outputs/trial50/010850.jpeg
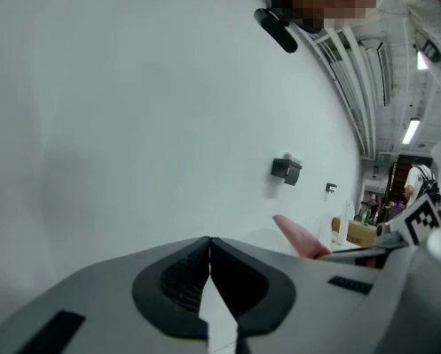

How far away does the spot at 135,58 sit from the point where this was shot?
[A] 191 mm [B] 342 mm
B

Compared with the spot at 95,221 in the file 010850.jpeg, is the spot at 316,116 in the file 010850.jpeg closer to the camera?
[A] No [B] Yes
A

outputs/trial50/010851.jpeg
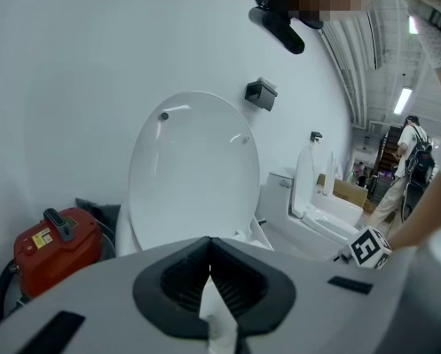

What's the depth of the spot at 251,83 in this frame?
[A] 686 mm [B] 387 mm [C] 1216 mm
A

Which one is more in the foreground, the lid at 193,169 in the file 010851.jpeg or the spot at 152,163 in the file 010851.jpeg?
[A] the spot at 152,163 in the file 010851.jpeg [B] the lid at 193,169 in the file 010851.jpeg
A

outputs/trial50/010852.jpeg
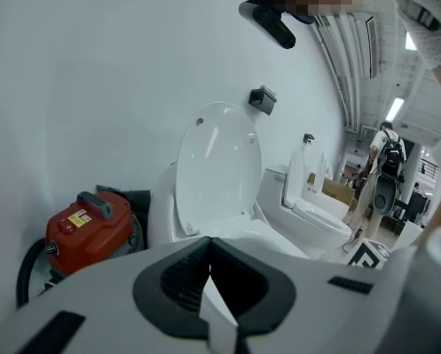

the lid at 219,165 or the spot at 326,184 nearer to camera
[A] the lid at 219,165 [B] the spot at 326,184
A

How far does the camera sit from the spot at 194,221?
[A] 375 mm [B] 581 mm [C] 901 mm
A

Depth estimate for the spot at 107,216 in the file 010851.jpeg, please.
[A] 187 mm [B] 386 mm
B

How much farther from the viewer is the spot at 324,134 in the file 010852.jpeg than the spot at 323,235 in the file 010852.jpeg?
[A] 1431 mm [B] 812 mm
A

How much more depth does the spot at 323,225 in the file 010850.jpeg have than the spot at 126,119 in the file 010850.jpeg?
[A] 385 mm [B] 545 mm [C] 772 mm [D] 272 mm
A

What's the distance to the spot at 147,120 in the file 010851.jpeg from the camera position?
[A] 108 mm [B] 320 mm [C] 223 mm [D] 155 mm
C

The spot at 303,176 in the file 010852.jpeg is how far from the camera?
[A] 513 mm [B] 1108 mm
B

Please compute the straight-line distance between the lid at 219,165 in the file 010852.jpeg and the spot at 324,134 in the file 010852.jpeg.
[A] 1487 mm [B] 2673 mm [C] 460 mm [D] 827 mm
B

